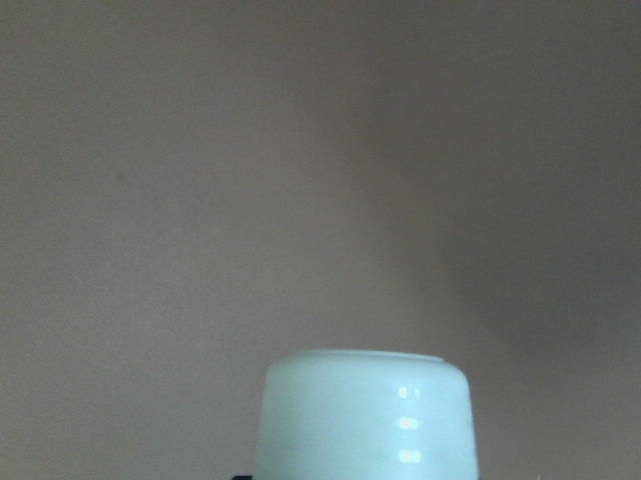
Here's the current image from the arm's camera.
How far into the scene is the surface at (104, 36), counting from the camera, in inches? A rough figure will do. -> 7 in
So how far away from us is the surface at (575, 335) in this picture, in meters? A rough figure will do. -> 0.25 m
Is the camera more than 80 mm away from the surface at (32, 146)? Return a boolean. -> True
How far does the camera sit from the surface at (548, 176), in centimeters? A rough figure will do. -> 21 cm
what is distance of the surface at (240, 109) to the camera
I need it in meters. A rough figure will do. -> 0.19 m
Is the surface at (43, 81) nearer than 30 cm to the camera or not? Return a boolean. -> True
